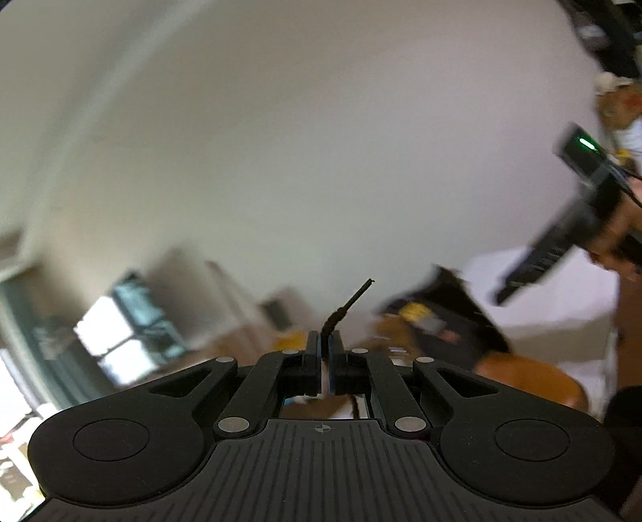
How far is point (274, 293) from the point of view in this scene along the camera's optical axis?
1.94 metres

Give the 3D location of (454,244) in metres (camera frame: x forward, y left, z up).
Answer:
(1.689, -0.803, 0.135)

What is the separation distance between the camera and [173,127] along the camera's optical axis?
5.622ft

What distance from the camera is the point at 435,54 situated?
4.466ft

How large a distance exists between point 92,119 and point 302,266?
2000 millimetres

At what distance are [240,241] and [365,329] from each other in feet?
3.25

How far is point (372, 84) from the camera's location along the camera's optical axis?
148.4 centimetres

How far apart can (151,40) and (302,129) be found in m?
1.31

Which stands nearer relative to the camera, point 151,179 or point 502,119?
point 502,119

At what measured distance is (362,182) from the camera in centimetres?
166.7

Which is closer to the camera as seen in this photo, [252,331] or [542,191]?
[542,191]

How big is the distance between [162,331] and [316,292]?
1.20m

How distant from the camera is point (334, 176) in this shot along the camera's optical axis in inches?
66.20

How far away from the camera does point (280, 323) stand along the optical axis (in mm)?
1960

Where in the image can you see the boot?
[449,329]

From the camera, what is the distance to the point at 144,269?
2.06 metres

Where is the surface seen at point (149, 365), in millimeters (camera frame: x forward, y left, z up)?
(2141, 1458, -834)

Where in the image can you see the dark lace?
(349, 305)
